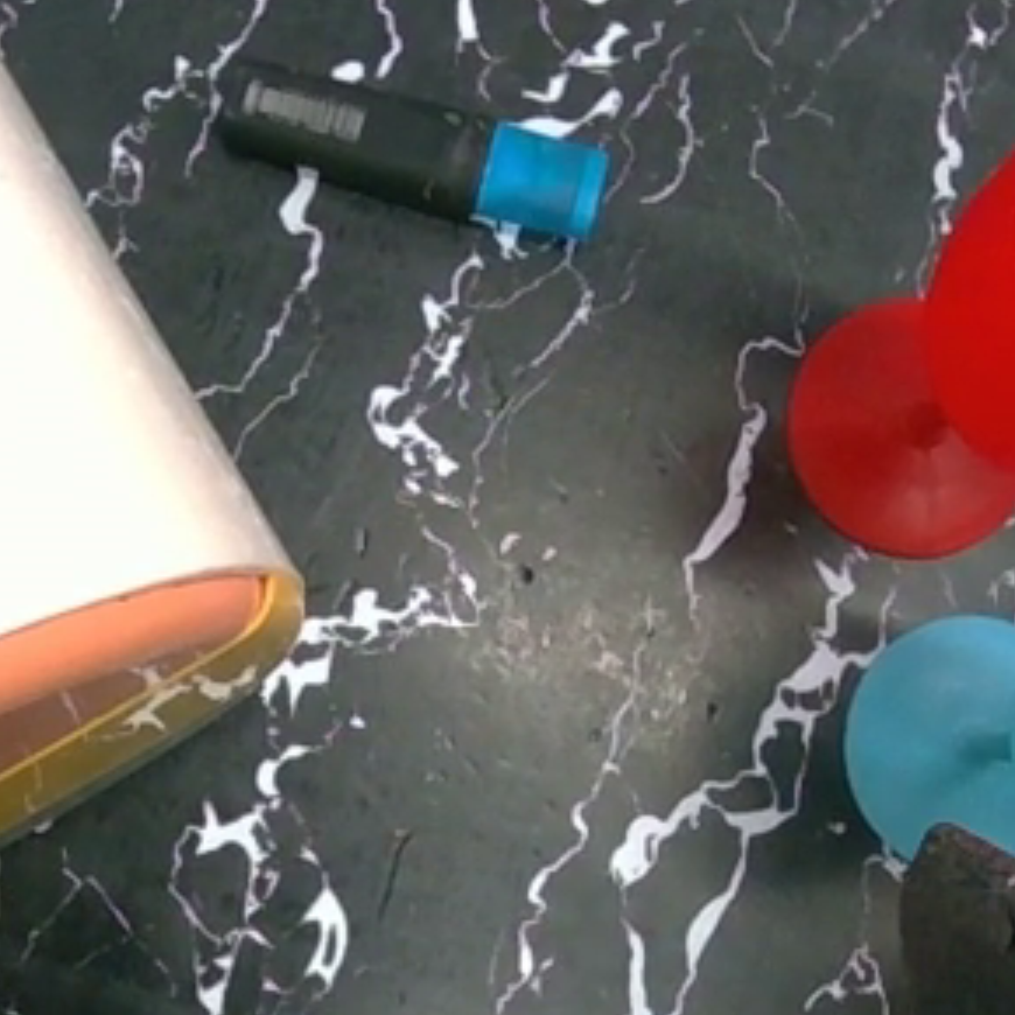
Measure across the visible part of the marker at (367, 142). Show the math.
Physical span ≈ 10.7 cm
Edge pixels: (222, 105), (602, 202)
Span in the image = sqrt((602 - 222)^2 + (202 - 105)^2) = 392 px
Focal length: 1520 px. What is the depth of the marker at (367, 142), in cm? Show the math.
Depth = focal length * physical span / span in the image = 1520 * 10.7 / 392 = 41.5 cm
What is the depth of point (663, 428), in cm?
42.9
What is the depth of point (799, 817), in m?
0.426
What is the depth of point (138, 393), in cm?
23.0
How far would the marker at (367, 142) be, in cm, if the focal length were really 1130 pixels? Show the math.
Depth = focal length * physical span / span in the image = 1130 * 10.7 / 392 = 30.8 cm
